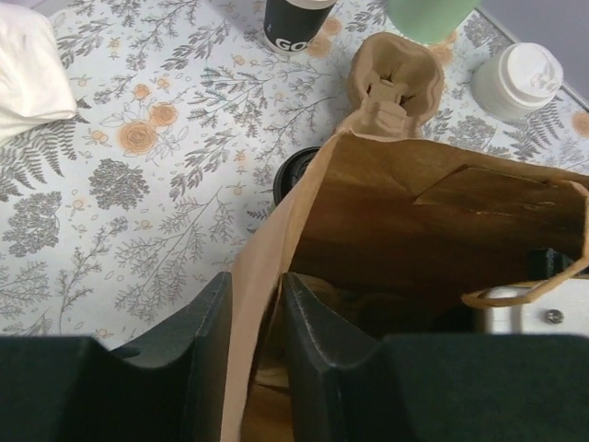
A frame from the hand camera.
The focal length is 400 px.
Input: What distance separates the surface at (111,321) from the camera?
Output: 37.9 cm
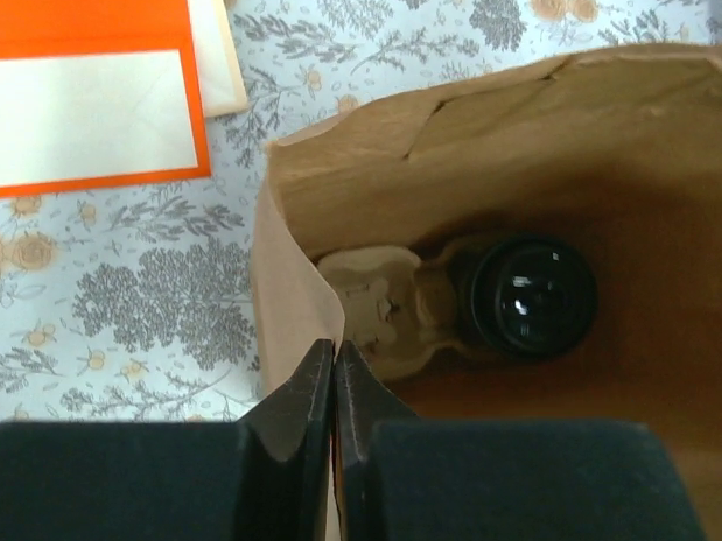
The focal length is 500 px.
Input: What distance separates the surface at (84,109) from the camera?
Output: 37.8 cm
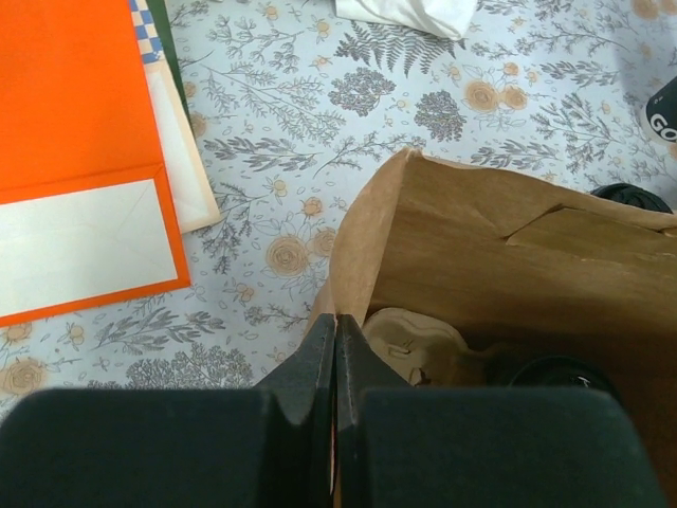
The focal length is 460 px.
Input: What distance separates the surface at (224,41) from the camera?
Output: 47.6 cm
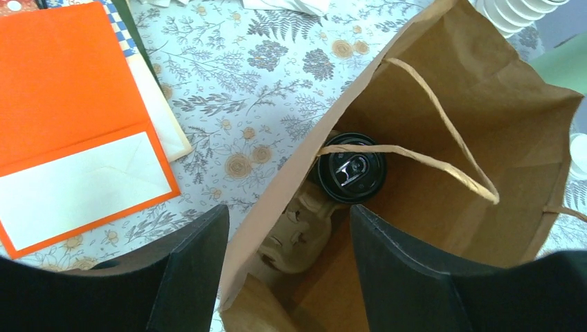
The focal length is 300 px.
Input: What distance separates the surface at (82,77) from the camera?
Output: 37.1 cm
